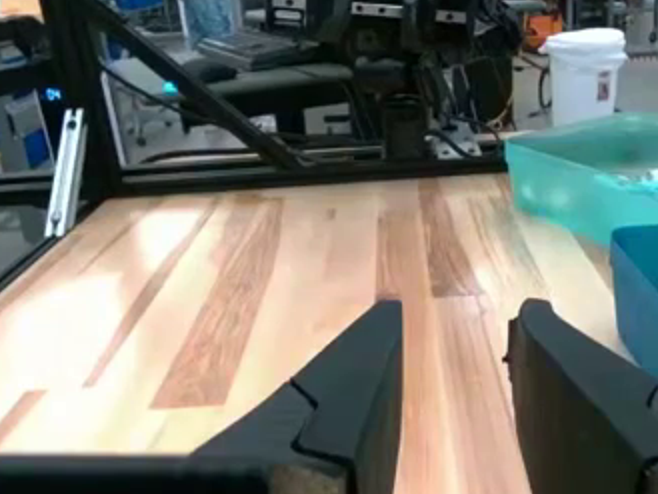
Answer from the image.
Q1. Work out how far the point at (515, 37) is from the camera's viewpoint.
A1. 65 cm

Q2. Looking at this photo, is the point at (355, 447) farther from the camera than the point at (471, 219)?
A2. no

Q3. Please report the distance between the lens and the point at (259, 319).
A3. 45 cm

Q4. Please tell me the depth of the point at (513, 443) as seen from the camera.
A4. 32 cm

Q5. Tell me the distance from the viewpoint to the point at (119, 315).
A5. 47 cm

